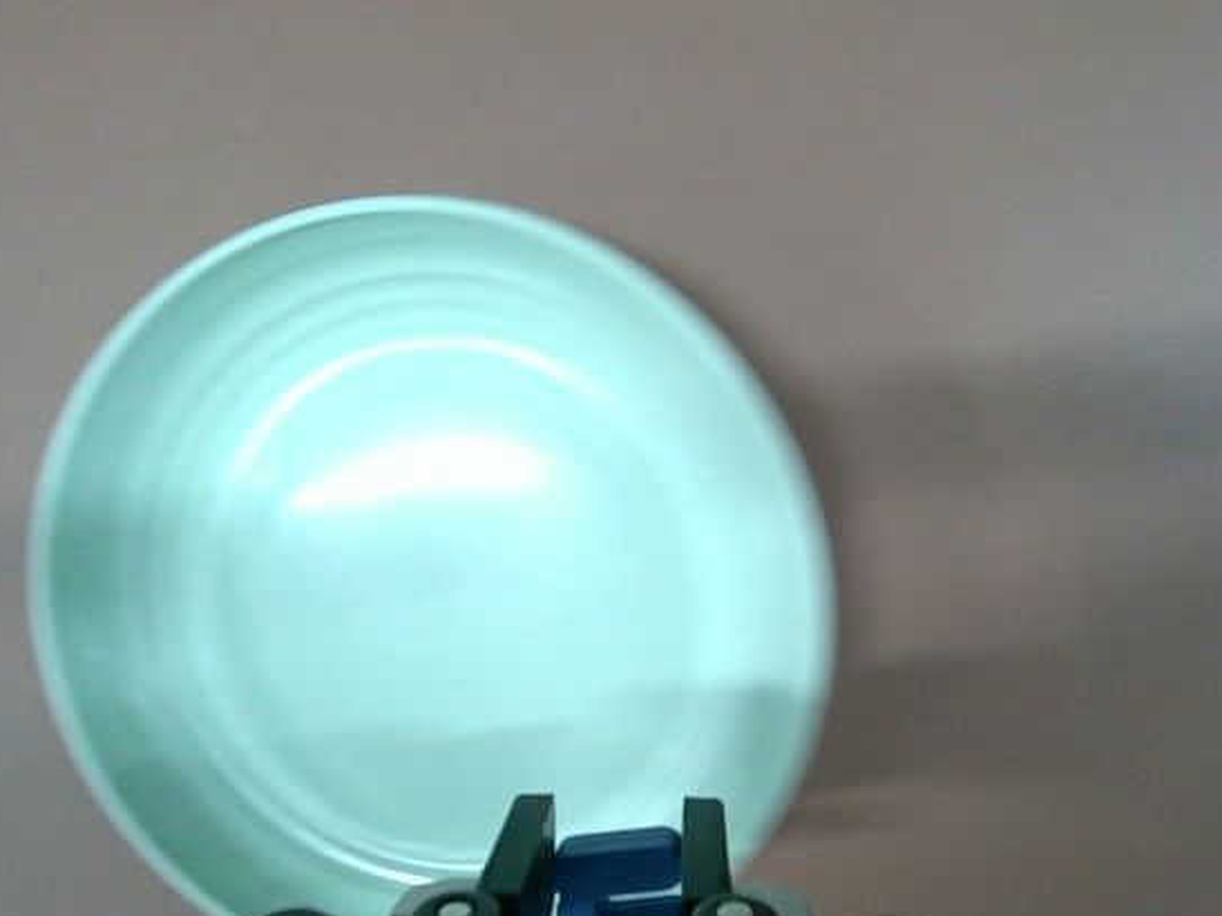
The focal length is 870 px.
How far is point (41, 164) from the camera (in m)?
0.23
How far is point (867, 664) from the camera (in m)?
0.23
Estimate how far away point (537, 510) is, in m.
0.23
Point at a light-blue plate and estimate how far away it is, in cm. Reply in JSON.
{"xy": [427, 523], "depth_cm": 23.0}
